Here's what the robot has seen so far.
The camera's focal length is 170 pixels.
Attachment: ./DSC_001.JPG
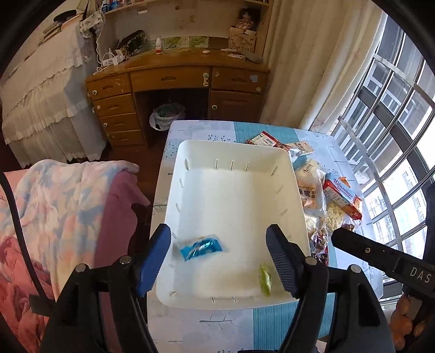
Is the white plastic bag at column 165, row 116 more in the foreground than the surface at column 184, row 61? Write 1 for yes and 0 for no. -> 0
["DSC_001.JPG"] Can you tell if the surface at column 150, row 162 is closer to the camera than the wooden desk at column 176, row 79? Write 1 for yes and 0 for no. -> 0
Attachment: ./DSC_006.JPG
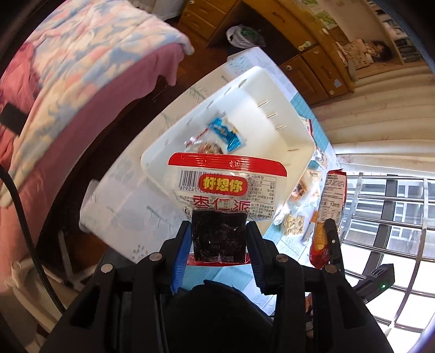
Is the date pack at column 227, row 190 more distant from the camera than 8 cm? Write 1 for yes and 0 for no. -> 1
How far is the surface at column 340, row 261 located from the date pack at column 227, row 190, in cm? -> 17.5
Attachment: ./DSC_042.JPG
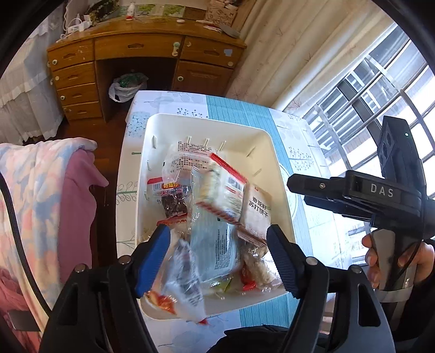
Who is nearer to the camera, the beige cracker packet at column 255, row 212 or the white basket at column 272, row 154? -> beige cracker packet
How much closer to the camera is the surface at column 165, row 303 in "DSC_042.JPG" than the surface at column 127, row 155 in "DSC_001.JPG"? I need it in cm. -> 112.4
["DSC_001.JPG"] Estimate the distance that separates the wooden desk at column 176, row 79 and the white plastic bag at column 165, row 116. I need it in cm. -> 45.7
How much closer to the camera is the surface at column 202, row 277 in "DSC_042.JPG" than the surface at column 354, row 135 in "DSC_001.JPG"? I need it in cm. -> 33.2
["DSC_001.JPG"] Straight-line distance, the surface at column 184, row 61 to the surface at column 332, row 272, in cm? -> 106.0
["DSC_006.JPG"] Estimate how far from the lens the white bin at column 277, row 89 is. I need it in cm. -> 31.8
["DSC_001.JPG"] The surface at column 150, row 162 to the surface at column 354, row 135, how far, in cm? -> 131.0
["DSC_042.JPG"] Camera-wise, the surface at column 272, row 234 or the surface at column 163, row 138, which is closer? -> surface at column 272, row 234
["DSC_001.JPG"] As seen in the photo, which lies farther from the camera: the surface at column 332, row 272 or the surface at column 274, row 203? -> surface at column 274, row 203
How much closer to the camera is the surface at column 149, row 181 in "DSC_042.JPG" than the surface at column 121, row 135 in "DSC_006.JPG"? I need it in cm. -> 52.8
